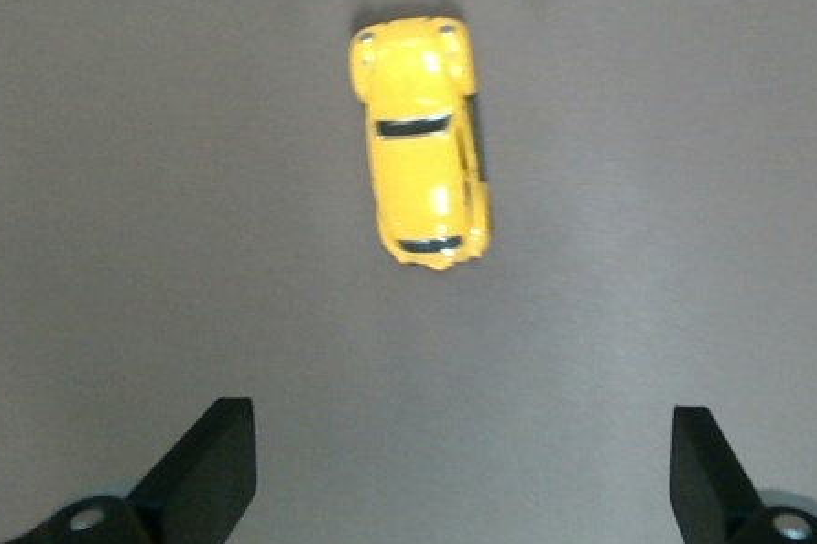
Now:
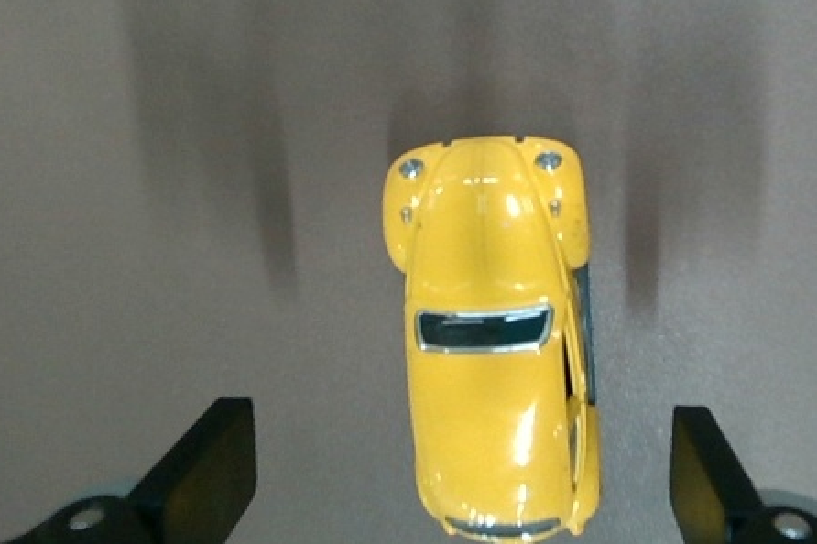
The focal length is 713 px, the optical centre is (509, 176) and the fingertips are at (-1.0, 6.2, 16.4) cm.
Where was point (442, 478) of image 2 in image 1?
[394, 217]
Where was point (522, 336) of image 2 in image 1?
[435, 128]
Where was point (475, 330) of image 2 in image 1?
[408, 127]
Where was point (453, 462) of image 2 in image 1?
[399, 206]
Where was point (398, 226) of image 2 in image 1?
[360, 72]
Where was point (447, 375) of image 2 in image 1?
[394, 152]
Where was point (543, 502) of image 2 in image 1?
[453, 223]
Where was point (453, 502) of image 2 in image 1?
[402, 233]
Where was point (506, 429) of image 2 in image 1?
[430, 184]
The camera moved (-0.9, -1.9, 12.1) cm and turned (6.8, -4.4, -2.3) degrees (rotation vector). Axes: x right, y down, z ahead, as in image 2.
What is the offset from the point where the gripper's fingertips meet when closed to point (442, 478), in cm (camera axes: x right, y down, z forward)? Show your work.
In image 1: (394, 217)
Lens distortion: small
Corrected for the turn = (394, 217) rotated by (-6.8, 4.4, 2.3) degrees = (445, 299)
Parallax in y = 299 - 478 = -179 px
Pixels from centre = 299 - 176 = 123 px
Depth = (focal length * move down - pixels from centre * move ahead) / parallax = (713 * (-1.9) - 123 * 12.1) / (-179) = (-1354.7 - 1488.3) / (-179) = -2843 / (-179) = 15.9 cm
Right of the camera = (x - centre x) * depth / focal length = (442 - 509) * 15.9 / 713 = -1.5 cm
Down from the camera = (y - centre y) * depth / focal length = (478 - 176) * 15.9 / 713 = 6.7 cm
Offset = (right, down, depth) - fingertips = (-1.5, 6.7, 15.9) - (-1.0, 6.2, 16.4) = (-0.5, 0.5, -0.5) cm
Between the fingers? yes
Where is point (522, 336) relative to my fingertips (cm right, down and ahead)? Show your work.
In image 1: (435, 128)
Lens distortion: small
Corrected for the turn = (435, 128) rotated by (-6.8, 4.4, 2.3) degrees = (490, 211)
Parallax in y = 211 - 336 = -125 px
Pixels from centre = 211 - 176 = 35 px
Depth = (focal length * move down - pixels from centre * move ahead) / parallax = (713 * (-1.9) - 35 * 12.1) / (-125) = (-1354.7 - 423.5) / (-125) = -1778.2 / (-125) = 14.2 cm
Right of the camera = (x - centre x) * depth / focal length = (522 - 509) * 14.2 / 713 = 0.3 cm
Down from the camera = (y - centre y) * depth / focal length = (336 - 176) * 14.2 / 713 = 3.2 cm
Offset = (right, down, depth) - fingertips = (0.3, 3.2, 14.2) - (-1.0, 6.2, 16.4) = (1.3, -3.0, -2.2) cm
Between the fingers? no
